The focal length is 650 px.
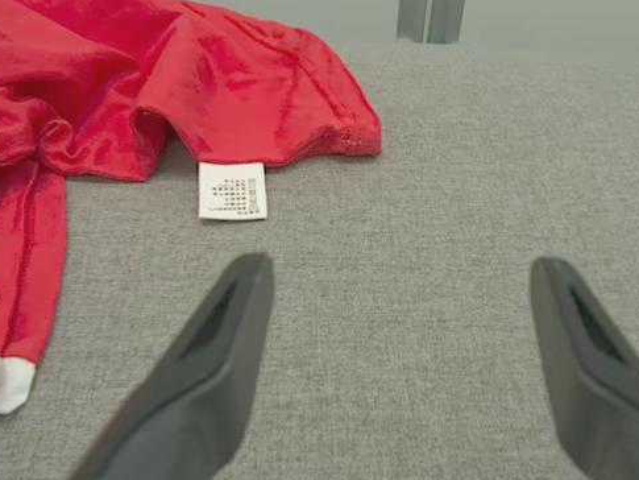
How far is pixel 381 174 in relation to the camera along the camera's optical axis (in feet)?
0.921

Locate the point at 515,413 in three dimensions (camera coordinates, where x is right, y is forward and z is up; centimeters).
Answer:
(6.0, 19.1, -5.3)

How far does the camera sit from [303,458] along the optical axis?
18.2cm

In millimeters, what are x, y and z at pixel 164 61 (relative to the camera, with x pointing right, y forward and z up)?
(-67, 286, 78)

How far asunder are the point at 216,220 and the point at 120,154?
61 millimetres

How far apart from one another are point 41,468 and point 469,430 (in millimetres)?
120

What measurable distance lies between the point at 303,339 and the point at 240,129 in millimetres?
118

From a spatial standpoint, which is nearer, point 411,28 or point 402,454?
point 402,454

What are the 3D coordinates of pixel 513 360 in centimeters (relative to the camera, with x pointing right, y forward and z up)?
(6.4, 20.5, -3.9)

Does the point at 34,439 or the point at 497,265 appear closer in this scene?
the point at 34,439

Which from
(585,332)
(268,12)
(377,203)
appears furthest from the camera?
(268,12)

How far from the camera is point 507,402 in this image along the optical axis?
0.194 metres

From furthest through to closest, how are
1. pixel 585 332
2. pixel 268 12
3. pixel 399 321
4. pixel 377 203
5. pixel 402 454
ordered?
1. pixel 268 12
2. pixel 377 203
3. pixel 399 321
4. pixel 402 454
5. pixel 585 332

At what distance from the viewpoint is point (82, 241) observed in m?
0.248

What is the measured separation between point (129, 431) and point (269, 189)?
20.3 centimetres

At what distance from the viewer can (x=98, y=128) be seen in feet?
0.970

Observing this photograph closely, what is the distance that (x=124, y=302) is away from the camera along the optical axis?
224 mm

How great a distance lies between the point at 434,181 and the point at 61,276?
0.498ft

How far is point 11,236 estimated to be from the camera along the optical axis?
9.49 inches

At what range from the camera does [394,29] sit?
0.744m

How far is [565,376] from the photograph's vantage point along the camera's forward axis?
0.271ft

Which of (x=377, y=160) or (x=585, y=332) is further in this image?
(x=377, y=160)

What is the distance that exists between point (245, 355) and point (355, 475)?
0.105m
